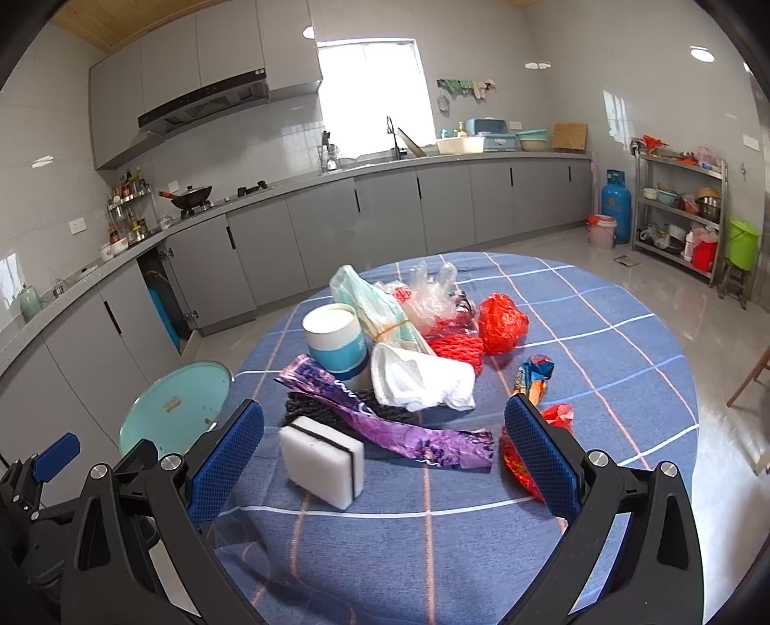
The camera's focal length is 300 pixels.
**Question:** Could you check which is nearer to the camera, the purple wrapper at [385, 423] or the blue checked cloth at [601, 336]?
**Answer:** the purple wrapper

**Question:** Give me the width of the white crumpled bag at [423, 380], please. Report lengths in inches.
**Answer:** approx. 1.8 inches

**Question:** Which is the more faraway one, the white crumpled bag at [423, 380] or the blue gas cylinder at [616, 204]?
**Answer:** the blue gas cylinder

